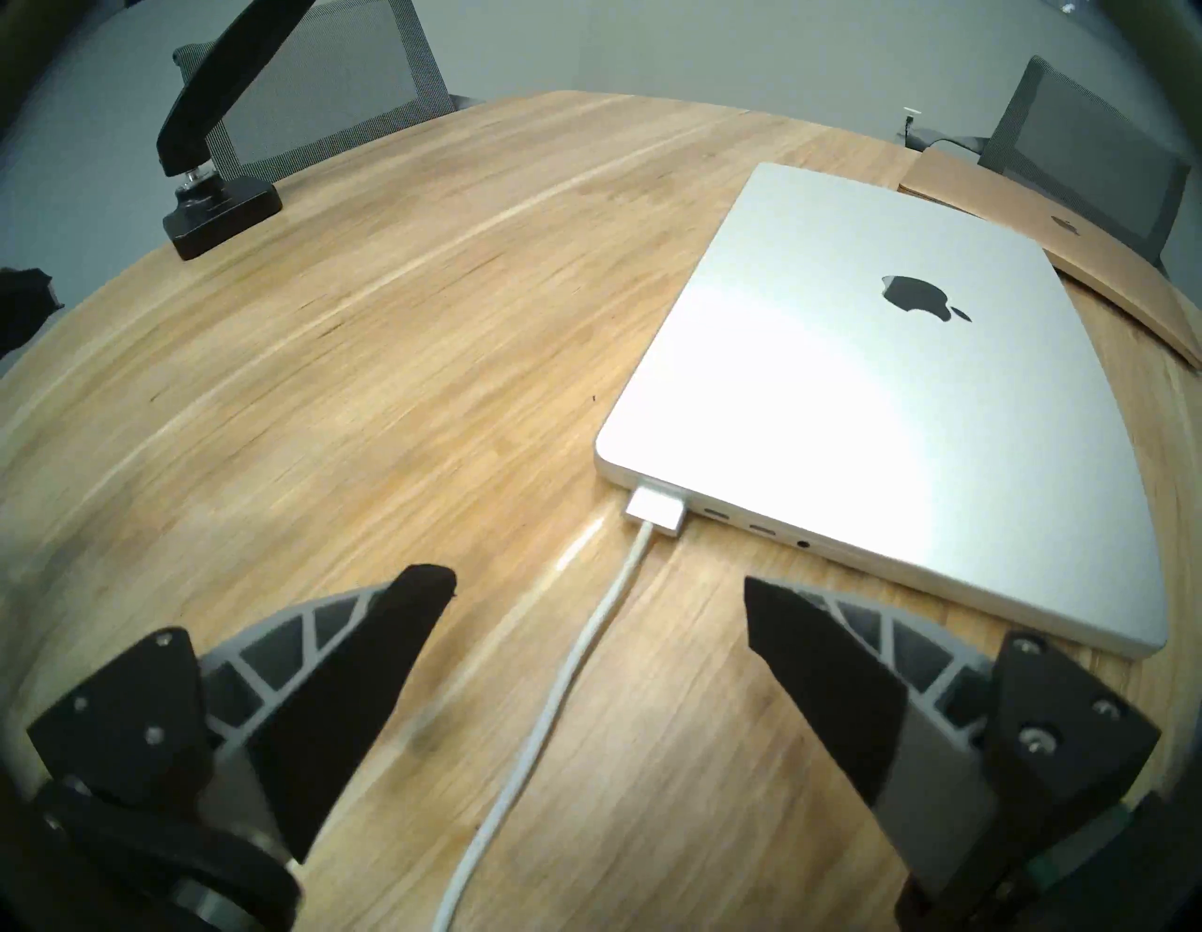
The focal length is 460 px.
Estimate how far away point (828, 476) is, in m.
0.144
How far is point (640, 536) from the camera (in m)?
0.140
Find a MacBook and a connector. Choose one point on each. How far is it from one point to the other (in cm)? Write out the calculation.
MacBook: pixel (911, 415), depth ≈ 15.9 cm
Connector: pixel (654, 509), depth ≈ 14.4 cm
Difference in the image plane ≈ 10.4 cm
Depth difference = 15.9 − 14.4 = 1.5 cm
Straight-line distance = √(difference in the image plane² + depth difference²) = √(10.4² + 1.5²) = 10.5 cm
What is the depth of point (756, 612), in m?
0.105
